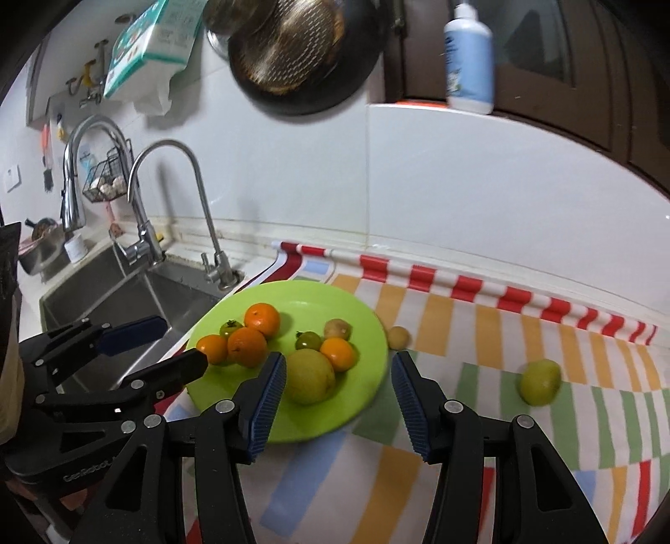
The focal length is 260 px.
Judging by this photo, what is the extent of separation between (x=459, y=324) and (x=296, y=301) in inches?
8.42

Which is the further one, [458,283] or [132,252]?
[132,252]

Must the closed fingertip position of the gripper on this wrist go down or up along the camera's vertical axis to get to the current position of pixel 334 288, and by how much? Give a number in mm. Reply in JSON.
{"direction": "up", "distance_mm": 36}

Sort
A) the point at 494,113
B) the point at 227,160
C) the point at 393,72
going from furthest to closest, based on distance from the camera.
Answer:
the point at 227,160 → the point at 393,72 → the point at 494,113

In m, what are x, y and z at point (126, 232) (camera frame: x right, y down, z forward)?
(-0.792, -0.206, 0.705)

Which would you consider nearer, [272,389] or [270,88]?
[272,389]

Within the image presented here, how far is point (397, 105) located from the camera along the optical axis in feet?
0.817

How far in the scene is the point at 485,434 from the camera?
6.1 centimetres

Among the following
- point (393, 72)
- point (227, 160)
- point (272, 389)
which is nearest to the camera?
point (272, 389)

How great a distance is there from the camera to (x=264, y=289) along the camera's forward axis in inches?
13.42

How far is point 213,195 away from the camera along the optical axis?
1.479ft

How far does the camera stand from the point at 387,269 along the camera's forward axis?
364mm

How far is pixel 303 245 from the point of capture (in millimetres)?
399

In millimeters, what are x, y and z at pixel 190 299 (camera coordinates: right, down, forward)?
(-262, 20, 401)

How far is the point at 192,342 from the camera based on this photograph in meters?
0.258

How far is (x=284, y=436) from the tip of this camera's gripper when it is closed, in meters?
0.110

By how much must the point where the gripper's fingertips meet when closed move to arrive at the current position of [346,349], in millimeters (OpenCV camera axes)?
(6, 22, 114)

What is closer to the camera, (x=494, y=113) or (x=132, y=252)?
(x=494, y=113)

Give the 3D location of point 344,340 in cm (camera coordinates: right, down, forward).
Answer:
(0.6, 5.5, 27.2)

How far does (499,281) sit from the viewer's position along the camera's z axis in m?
0.303

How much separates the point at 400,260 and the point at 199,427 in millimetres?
326

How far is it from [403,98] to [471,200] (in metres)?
0.179

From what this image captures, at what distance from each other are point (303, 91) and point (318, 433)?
1.195 feet

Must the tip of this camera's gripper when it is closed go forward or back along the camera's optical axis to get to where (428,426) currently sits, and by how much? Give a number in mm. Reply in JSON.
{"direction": "back", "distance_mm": 64}

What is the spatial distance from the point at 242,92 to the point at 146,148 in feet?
0.601

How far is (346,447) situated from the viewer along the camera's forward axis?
0.190 metres

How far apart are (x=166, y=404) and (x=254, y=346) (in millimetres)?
127
